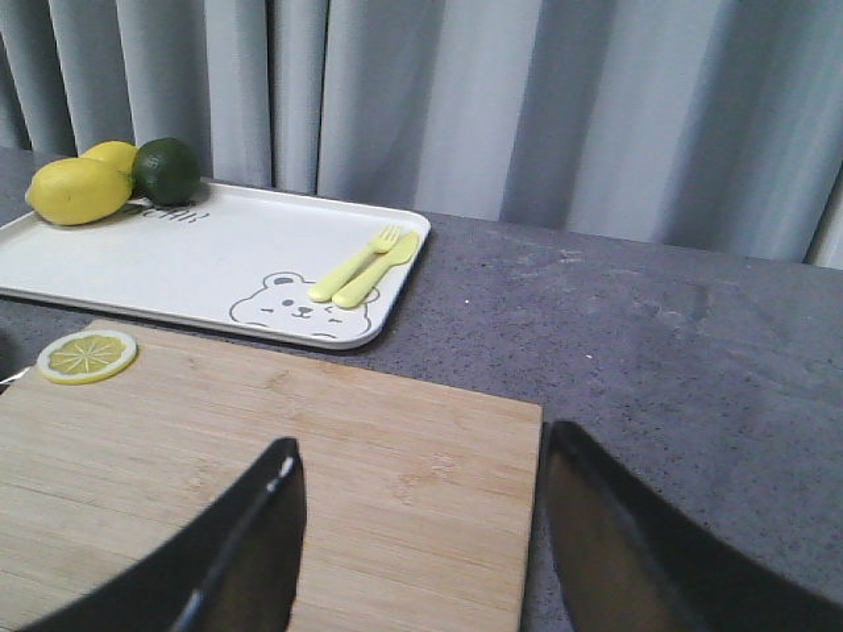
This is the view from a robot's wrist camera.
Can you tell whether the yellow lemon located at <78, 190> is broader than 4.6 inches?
no
